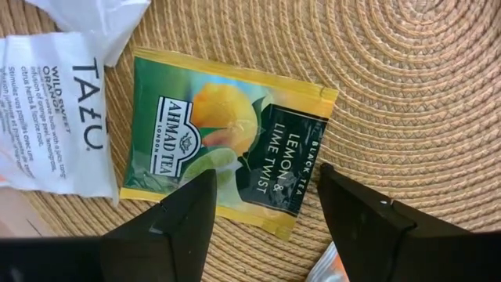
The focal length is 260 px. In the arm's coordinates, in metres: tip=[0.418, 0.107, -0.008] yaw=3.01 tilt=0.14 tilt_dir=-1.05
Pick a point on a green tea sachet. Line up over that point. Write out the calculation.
Green tea sachet: at (228, 118)
Going straight down, the gripper lands at: (274, 183)
Offset right in the image ≈ -0.018 m
Offset up in the image ≈ 0.029 m
Image right, in the arm's axes = (cos(yaw), sin(yaw)) = (cos(3.01), sin(3.01)) = (-0.991, 0.131)
Image up, in the arm's axes = (-sin(yaw), cos(yaw)) = (-0.131, -0.991)
Move = offset right · image right + offset up · image up = -0.018 · (-0.991, 0.131) + 0.029 · (-0.131, -0.991) = (0.014, -0.031) m
Goal = tip + move = (0.418, 0.107) + (0.014, -0.031) = (0.432, 0.076) m
Distance to move = √(0.014² + (-0.031)²) = 0.034 m
Lined up to begin with (within 0.02 m)? 0.034 ≥ 0.02, so no
